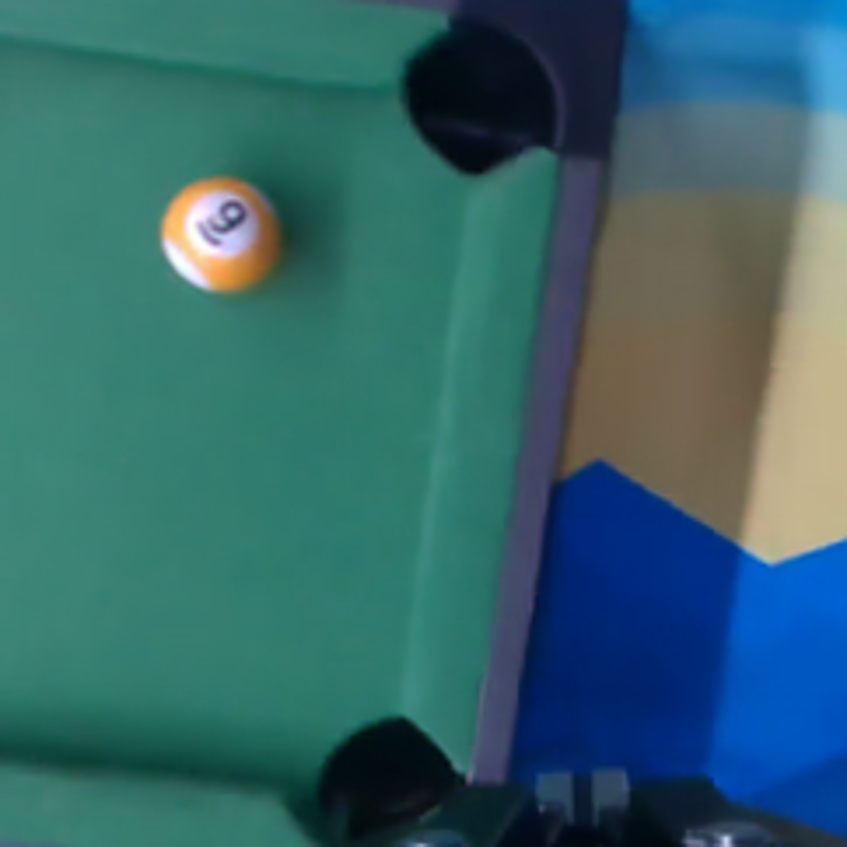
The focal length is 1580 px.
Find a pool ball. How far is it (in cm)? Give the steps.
Pixel: (218, 236)
Edge pixels: (162, 236), (278, 236)
Size in pixels = 278 - 162 = 116 px
Physical size ≈ 2.5 cm
Depth = focal length * physical size / size in pixels = 1580 * 2.5 / 116 = 34.1 cm
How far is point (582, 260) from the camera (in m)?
0.365
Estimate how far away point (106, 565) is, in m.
0.389
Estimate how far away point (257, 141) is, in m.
0.369
